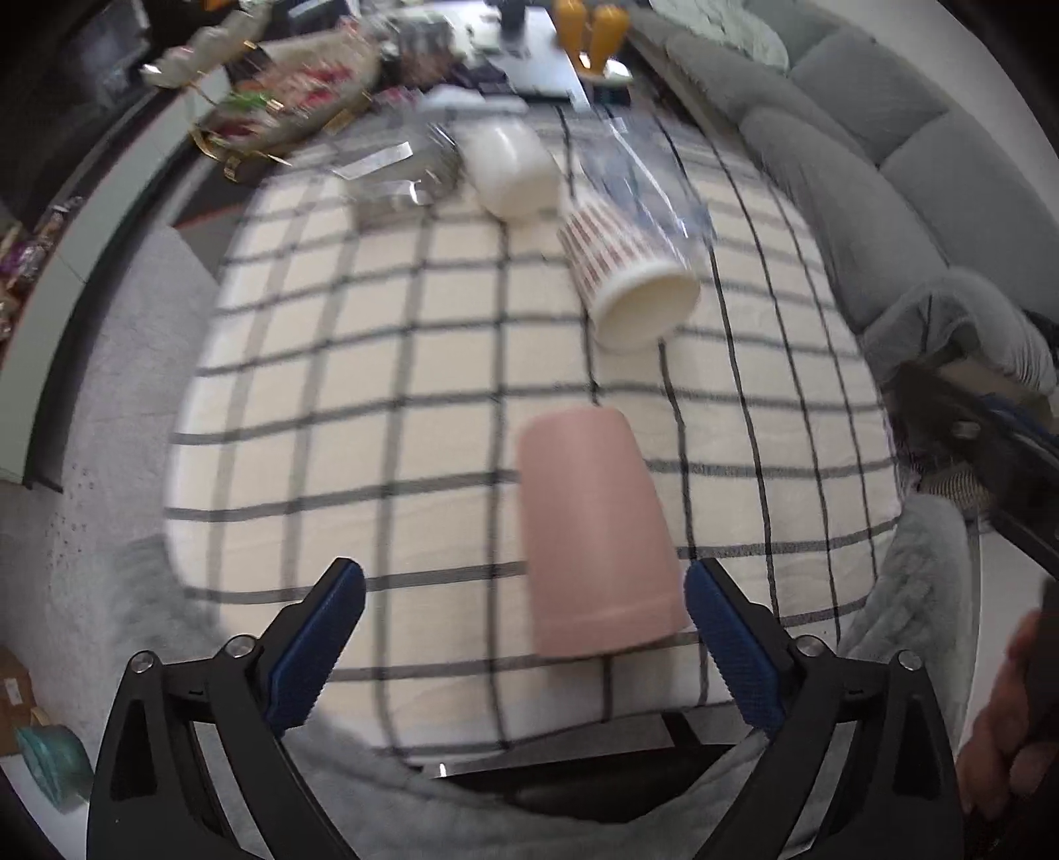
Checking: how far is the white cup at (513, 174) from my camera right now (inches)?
around 9.5 inches
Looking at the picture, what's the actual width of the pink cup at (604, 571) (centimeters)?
around 6.4 centimeters
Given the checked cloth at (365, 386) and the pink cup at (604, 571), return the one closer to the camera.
the pink cup
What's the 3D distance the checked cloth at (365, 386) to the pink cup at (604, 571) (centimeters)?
around 18.0 centimeters
